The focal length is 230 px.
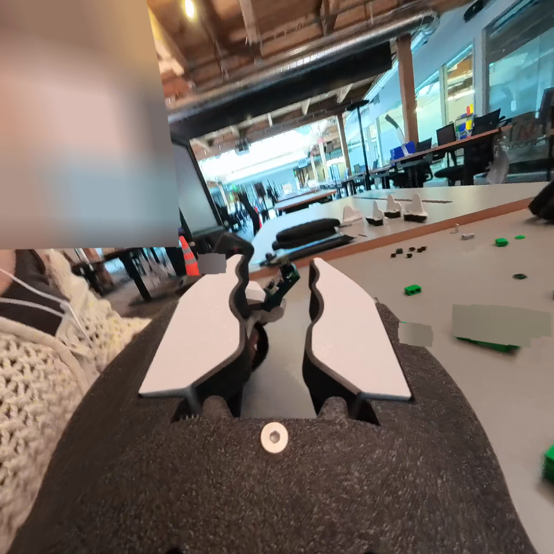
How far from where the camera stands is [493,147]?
2675 millimetres

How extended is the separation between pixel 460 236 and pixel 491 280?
0.604 feet

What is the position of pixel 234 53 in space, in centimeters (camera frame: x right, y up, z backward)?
(-68.8, 364.0, -378.1)

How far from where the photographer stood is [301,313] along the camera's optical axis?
1.077ft

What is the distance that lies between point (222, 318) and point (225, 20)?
511.8cm

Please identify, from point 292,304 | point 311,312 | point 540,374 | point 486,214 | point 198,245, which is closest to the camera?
point 311,312

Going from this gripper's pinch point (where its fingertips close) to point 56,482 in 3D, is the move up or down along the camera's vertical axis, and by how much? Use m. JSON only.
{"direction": "down", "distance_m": 0.050}

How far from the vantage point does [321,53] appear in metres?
3.766

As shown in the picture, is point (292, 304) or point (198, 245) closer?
point (292, 304)

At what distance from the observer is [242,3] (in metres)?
2.830

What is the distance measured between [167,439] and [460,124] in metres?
6.704

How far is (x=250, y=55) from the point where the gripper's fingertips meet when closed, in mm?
5506

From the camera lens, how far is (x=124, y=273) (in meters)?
4.922

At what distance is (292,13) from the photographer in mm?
3676

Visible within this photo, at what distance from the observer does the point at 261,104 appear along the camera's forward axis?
450.4 cm

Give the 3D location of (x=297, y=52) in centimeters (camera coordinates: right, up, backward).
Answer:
(33.2, 367.4, -379.7)

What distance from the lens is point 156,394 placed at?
0.061m

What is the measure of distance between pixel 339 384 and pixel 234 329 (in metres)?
0.038

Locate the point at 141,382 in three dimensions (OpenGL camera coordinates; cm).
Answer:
(-3.7, -2.9, -6.4)

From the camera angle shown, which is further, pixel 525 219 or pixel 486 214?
pixel 486 214

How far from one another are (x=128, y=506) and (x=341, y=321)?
0.070 metres

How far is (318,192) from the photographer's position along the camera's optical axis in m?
3.170

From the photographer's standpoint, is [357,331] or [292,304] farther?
[292,304]

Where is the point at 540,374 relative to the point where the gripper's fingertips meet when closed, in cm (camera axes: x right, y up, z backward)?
(18.2, -7.7, -1.7)

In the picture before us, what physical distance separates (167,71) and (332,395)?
5.481 meters

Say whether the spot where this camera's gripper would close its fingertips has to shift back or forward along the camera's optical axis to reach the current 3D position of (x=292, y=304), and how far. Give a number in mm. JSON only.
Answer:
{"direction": "forward", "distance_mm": 221}

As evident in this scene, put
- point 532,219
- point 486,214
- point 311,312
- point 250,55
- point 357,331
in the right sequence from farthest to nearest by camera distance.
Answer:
point 250,55 > point 486,214 > point 532,219 > point 311,312 > point 357,331
